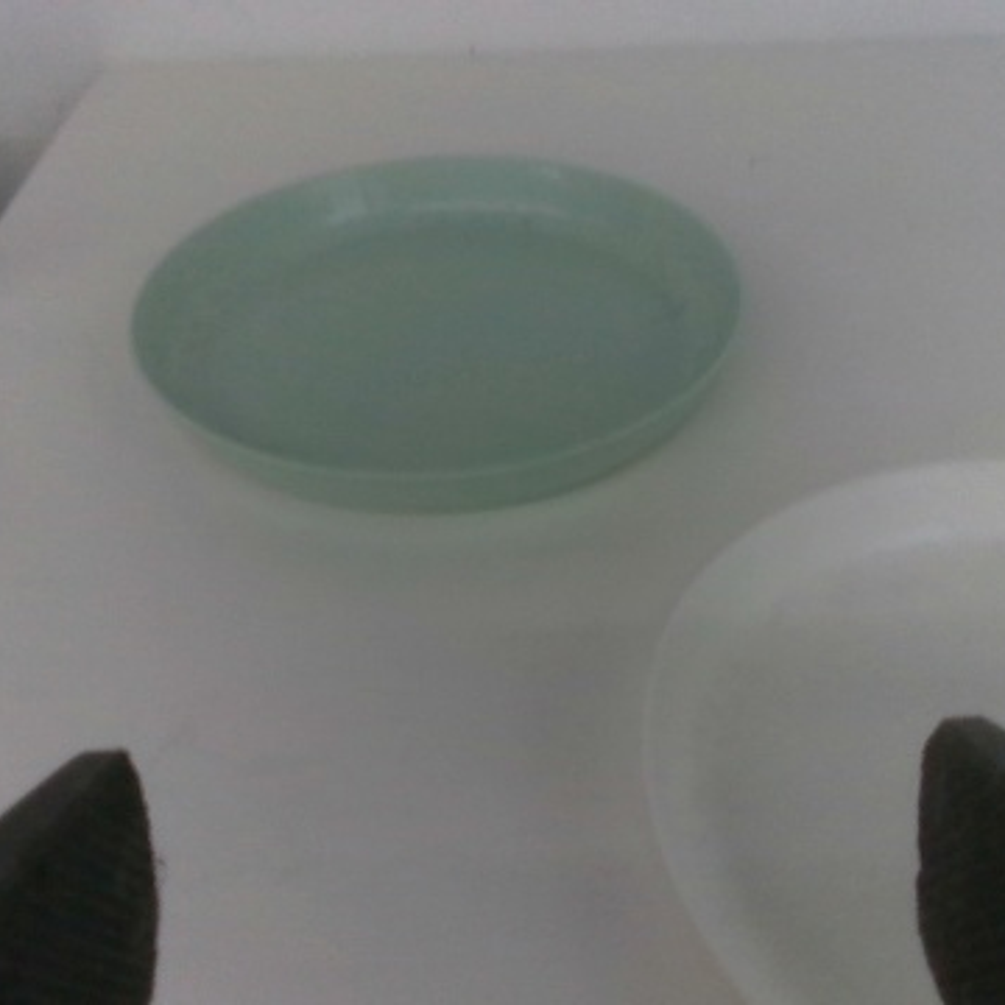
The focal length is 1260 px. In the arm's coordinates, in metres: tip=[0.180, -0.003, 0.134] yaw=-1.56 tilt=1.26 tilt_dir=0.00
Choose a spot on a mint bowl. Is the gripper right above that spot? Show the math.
Mint bowl: pixel (436, 333)
Where the gripper would land: below the picture
Gap right in the picture: about -0.021 m
Gap up in the picture: about 0.282 m
Picture right, in the arm's axes = (cos(yaw), sin(yaw)) = (cos(-1.56), sin(-1.56)) = (0.011, -1.000)
Picture up, in the arm's axes = (-sin(yaw), cos(yaw)) = (1.000, 0.011)
Move = gap right * picture right + gap up * picture up = -0.021 * (0.011, -1.000) + 0.282 * (1.000, 0.011) = (0.282, 0.024) m
Target = tip + move = (0.180, -0.003) + (0.282, 0.024) = (0.462, 0.021) m
Length of the move = sqrt(0.282^2 + 0.024^2) = 0.283 m
Lined up (within 0.02 m)? 0.283 >= 0.02, so no
